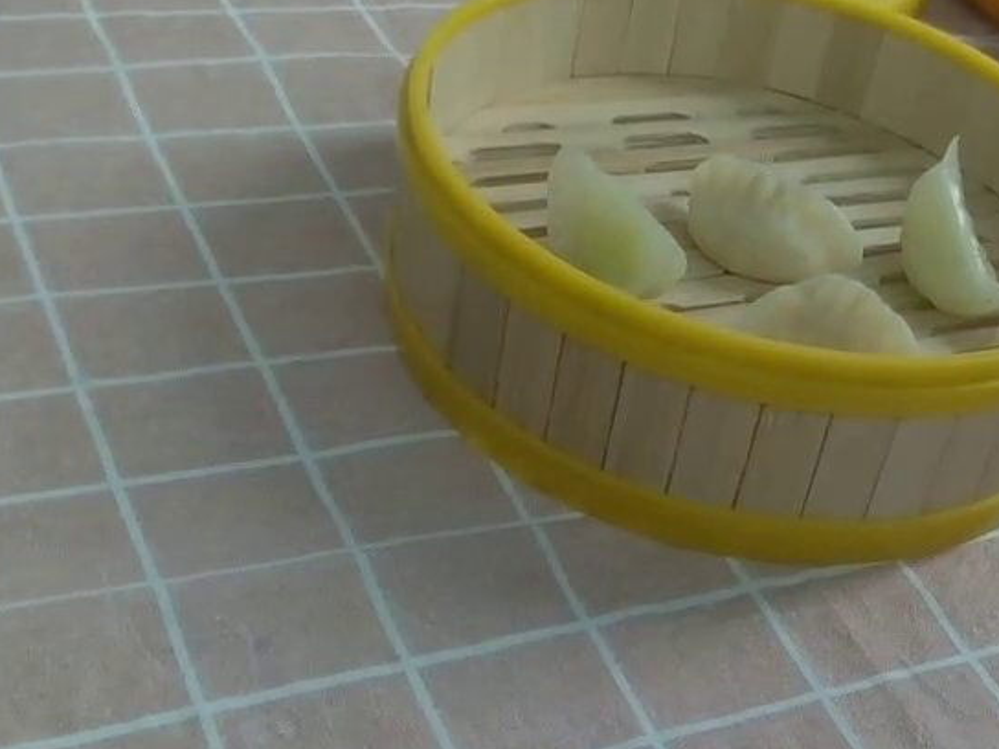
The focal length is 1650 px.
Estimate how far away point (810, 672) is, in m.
0.442
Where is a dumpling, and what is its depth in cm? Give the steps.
Location: (768, 226)
Edges: (689, 200), (861, 254)
Size in pixels = √((861 - 689)² + (254 - 200)²) = 180 px
Real size ≈ 5.4 cm
Depth = focal length · real size / size in pixels = 1650 · 5.4 / 180 = 49.5 cm
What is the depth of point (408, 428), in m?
0.475
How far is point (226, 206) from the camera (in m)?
0.531
